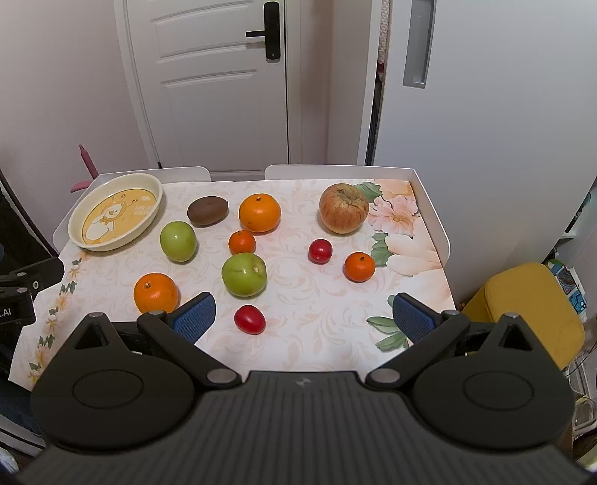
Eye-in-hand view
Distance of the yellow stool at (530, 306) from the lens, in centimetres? 63.6 centimetres.
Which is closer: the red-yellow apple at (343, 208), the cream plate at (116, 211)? The red-yellow apple.
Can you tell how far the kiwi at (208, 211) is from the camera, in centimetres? 40.9 centimetres.
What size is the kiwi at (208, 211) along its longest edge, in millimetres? 67 millimetres.
